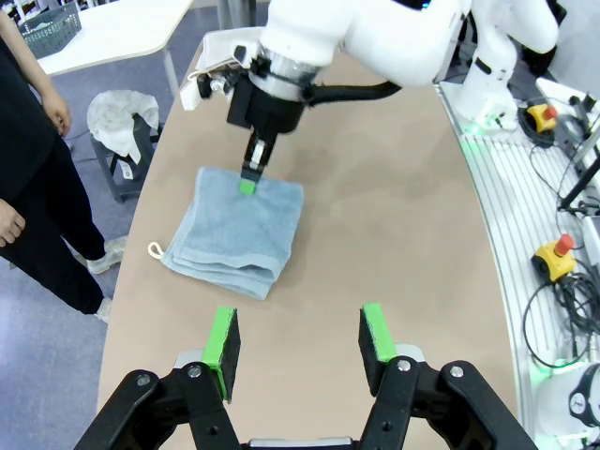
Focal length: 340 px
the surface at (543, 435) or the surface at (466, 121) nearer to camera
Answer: the surface at (543, 435)
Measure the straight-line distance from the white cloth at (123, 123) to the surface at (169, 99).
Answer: approximately 86.4 cm
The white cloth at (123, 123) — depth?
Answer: approximately 128.6 cm
